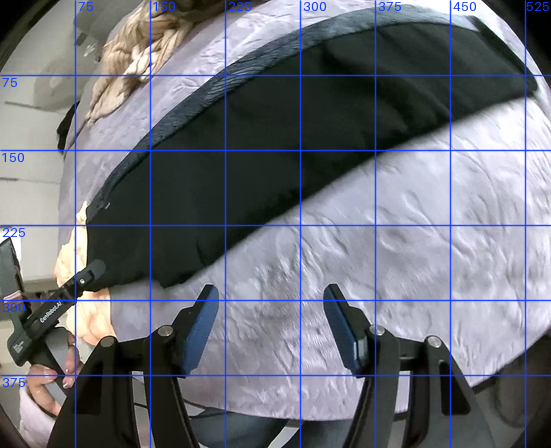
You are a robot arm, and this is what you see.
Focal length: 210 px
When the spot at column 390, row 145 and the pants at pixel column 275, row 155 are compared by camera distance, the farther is the pants at pixel column 275, row 155.
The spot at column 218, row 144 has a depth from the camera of 192mm.
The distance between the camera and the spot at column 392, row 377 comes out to 47mm.
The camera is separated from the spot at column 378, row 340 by 64mm.
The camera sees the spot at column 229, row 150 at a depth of 186mm.
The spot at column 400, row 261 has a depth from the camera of 121mm.
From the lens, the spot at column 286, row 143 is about 160mm away.
